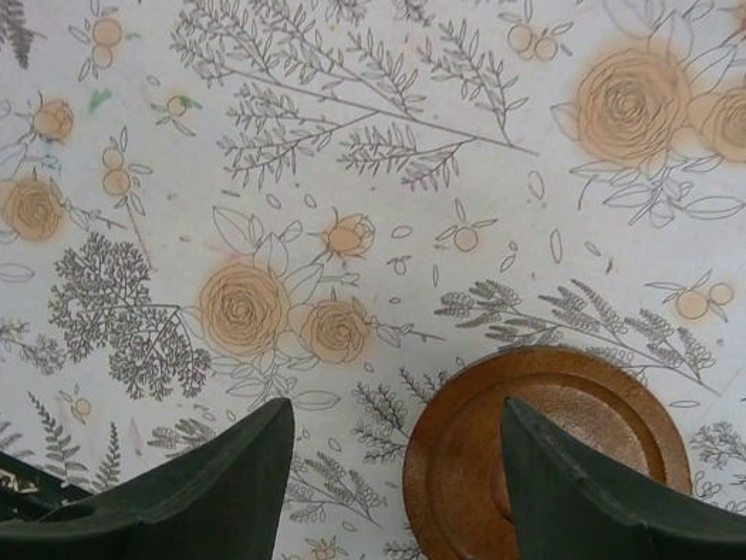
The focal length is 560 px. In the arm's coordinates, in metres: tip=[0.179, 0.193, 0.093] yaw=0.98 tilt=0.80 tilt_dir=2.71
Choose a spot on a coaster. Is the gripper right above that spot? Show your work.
Coaster: at (455, 493)
Spot straight below the gripper: (429, 370)
Error right in the picture: about 0.012 m
Error up in the picture: about -0.049 m
Picture right, in the arm's axes = (cos(yaw), sin(yaw)) = (cos(0.98), sin(0.98)) = (0.557, 0.830)
Picture up, in the arm's axes = (-sin(yaw), cos(yaw)) = (-0.830, 0.557)
Move = error right * picture right + error up * picture up = 0.012 * (0.557, 0.830) + (-0.049) * (-0.830, 0.557) = (0.047, -0.017) m
Target = tip + move = (0.179, 0.193) + (0.047, -0.017) = (0.226, 0.176) m
Length of the move = sqrt(0.047^2 + (-0.017)^2) = 0.050 m
Lined up (within 0.02 m)? 0.050 >= 0.02, so no
